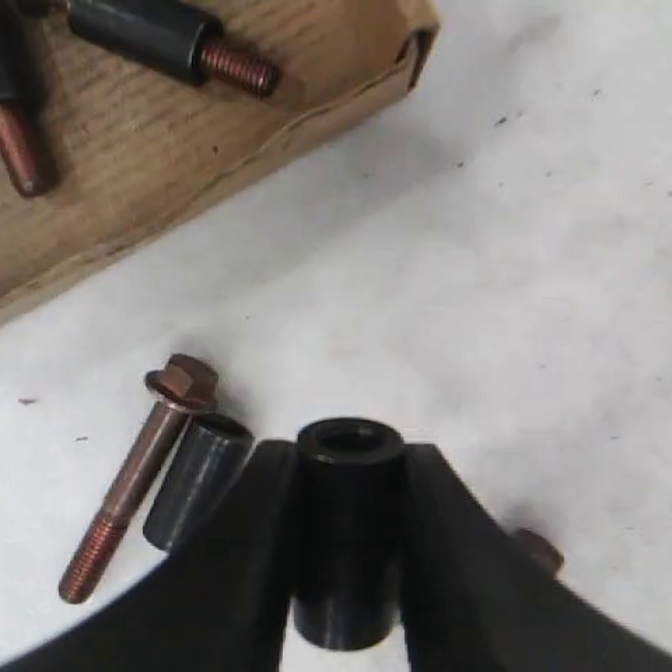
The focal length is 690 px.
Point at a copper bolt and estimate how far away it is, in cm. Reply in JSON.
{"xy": [133, 483], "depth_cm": 18.1}
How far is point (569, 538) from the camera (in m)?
0.188
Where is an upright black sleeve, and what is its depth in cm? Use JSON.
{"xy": [347, 548], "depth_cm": 10.6}
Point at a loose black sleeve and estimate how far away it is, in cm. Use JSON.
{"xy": [193, 483], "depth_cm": 17.5}
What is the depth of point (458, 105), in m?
0.180
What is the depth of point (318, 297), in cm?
18.7
